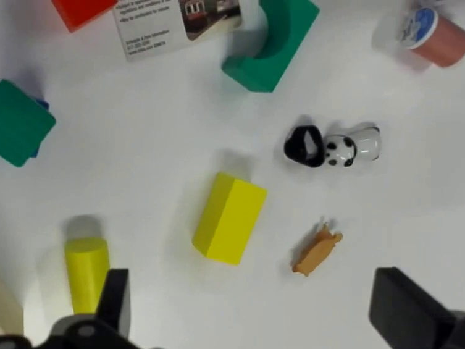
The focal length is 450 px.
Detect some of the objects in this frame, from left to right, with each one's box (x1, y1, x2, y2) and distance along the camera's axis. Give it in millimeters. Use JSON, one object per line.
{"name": "yellow cylinder block", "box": [65, 238, 109, 314], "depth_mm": 294}
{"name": "white printed card", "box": [114, 0, 242, 61], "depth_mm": 290}
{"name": "yellow rectangular block", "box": [193, 172, 267, 265], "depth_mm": 311}
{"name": "green square block", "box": [222, 0, 319, 93], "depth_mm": 286}
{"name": "orange toy animal", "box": [292, 224, 343, 276], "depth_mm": 363}
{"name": "panda figurine", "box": [324, 126, 382, 167], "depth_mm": 349}

